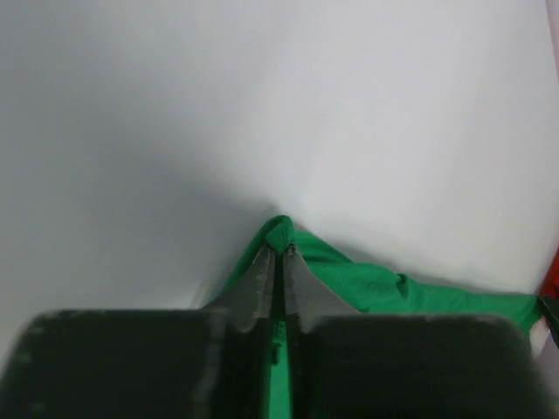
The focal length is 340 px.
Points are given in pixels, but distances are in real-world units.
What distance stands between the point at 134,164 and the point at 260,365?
82mm

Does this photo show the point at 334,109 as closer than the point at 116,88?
No

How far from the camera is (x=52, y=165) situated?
0.095 metres

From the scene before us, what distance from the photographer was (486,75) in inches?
9.33

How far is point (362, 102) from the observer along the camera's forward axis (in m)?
0.166

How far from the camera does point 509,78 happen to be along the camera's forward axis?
262mm

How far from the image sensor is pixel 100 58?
0.316 feet

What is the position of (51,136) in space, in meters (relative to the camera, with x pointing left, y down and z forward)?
(0.065, -0.020, 0.094)

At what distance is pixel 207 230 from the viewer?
132mm

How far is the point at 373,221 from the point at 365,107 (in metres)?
0.065

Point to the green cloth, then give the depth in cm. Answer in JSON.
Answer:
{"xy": [367, 284], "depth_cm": 20.1}

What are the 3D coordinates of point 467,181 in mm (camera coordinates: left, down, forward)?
(-143, -20, 263)

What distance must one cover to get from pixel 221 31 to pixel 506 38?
0.747 feet

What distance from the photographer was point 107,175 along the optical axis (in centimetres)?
10.5

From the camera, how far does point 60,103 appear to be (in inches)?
3.66

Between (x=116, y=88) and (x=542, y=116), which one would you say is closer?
(x=116, y=88)

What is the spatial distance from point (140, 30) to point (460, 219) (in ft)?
0.858

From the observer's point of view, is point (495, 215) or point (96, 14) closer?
point (96, 14)
